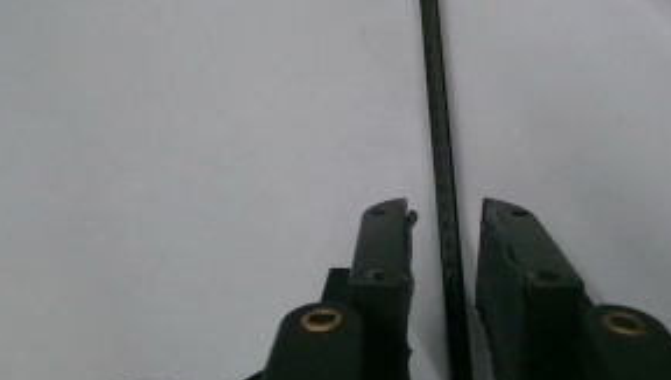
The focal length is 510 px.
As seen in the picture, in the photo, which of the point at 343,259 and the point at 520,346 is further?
the point at 343,259

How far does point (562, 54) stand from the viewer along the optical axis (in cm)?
13.6

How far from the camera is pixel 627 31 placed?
0.134 metres

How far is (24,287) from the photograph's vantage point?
147mm

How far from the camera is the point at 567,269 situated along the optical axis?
0.228 feet

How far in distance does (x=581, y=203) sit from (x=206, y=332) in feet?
0.319

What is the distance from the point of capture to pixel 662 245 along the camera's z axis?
108 millimetres

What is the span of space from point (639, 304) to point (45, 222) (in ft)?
0.523

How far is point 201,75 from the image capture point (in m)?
0.166

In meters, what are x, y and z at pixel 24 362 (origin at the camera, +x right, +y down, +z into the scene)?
(-0.079, 0.044, 0.137)

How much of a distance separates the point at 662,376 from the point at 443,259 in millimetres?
61

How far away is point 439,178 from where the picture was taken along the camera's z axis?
13.0cm

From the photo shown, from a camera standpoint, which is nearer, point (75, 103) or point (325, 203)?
point (325, 203)

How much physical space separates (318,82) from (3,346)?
110 millimetres

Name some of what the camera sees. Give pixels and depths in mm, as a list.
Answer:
- black chopstick (441, 157): 132 mm

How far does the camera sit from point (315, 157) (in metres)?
0.142

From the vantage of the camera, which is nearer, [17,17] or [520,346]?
[520,346]

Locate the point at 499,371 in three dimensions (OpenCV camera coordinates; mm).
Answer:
(26, 29, 77)
